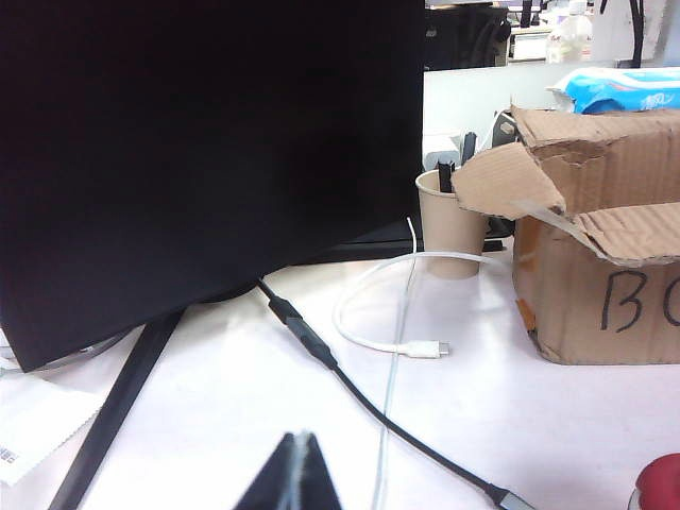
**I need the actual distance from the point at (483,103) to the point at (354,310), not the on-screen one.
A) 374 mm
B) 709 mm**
A)

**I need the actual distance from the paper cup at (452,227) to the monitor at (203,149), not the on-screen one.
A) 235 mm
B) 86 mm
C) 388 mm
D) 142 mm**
A)

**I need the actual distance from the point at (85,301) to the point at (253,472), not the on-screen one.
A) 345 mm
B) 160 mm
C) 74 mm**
B)

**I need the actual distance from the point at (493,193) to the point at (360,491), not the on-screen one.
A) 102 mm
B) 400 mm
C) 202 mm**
C)

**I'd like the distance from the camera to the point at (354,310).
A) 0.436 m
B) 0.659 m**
A)

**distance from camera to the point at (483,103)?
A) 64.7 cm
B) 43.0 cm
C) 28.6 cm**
A)

